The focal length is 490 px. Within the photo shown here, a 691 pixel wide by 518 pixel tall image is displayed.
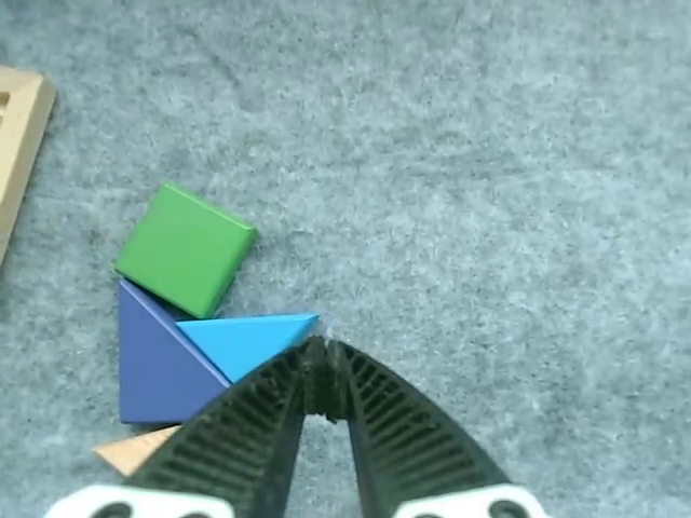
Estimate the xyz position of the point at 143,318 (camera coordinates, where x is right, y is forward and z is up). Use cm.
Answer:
(-7.0, 15.9, -1.9)

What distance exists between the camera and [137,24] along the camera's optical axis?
0.18 m

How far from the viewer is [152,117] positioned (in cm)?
17.6

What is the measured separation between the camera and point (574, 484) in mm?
158

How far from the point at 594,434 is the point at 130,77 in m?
0.20

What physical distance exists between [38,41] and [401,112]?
5.42 inches

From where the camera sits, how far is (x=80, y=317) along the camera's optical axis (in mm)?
169

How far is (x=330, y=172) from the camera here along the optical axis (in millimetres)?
172

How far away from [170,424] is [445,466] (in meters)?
0.11

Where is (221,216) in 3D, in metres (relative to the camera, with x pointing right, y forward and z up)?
(-0.045, 0.162, 0.014)

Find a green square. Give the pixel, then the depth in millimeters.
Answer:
(185, 247), 161 millimeters

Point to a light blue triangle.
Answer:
(243, 339)

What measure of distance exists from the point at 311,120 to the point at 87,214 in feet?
0.28

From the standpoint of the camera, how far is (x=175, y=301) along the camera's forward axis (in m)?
0.16

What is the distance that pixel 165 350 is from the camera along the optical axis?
15.7cm

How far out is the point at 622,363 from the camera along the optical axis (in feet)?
0.53

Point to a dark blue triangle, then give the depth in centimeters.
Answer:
[149, 367], 15.7 centimeters
